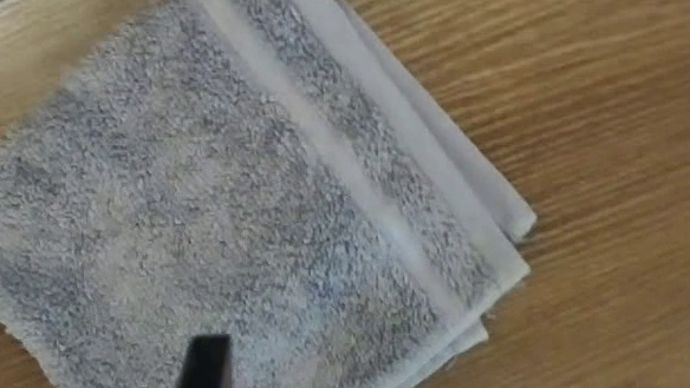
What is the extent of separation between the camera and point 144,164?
0.332 m

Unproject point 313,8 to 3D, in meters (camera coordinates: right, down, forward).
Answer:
(-0.012, -0.069, 0.331)

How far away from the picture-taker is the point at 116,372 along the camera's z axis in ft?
1.099

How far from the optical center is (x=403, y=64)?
0.339 meters

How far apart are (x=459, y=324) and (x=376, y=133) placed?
0.084m

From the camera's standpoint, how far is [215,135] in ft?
1.096

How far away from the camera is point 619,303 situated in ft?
1.175

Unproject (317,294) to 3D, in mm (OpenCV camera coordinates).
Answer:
(-11, 40, 342)

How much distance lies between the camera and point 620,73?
0.349 meters

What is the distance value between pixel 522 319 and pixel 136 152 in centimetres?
16.9

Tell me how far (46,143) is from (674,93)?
245mm

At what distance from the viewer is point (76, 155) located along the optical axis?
32.7 centimetres

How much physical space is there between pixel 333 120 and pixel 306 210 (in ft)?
0.118

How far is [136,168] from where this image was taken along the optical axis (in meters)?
0.332

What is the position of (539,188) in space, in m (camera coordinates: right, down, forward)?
(0.078, -0.002, 0.351)

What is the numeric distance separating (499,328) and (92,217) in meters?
0.169

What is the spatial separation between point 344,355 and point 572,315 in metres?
0.096

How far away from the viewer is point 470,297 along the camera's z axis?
348 mm
